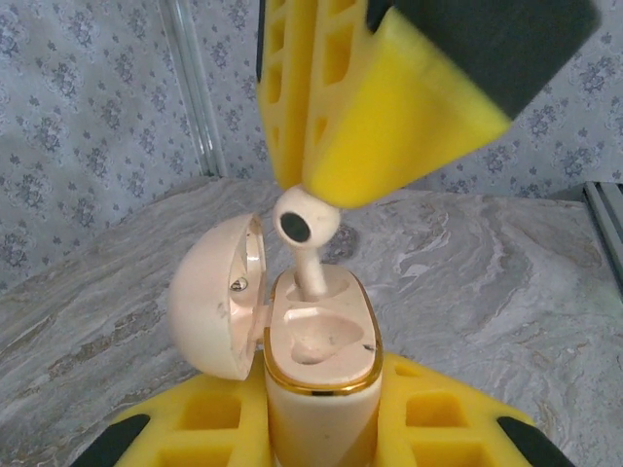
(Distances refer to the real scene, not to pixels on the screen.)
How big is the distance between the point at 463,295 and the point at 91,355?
38.9 centimetres

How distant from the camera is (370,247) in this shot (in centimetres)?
50.5

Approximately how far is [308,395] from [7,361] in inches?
18.35

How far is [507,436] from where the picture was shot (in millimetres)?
56

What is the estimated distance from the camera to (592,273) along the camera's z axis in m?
0.414

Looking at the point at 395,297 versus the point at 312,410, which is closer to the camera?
the point at 312,410

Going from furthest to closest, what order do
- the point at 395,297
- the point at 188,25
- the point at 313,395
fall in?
the point at 188,25
the point at 395,297
the point at 313,395

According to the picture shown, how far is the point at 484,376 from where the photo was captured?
0.316m

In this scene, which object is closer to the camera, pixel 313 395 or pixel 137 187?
pixel 313 395

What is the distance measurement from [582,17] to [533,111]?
61.2 centimetres

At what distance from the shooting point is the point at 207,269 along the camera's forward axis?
0.212 ft

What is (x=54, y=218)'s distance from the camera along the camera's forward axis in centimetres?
57.4

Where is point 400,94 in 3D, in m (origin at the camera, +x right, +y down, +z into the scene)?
(0.014, -0.024, 0.065)

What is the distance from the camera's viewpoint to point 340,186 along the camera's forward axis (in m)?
0.080

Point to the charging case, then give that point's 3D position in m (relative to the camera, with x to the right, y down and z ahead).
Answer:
(321, 374), at (0.001, 0.023, 0.063)

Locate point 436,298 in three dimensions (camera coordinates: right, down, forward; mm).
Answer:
(128, 68, 406)

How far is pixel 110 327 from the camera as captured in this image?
1.367 ft

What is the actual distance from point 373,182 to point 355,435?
0.047 metres
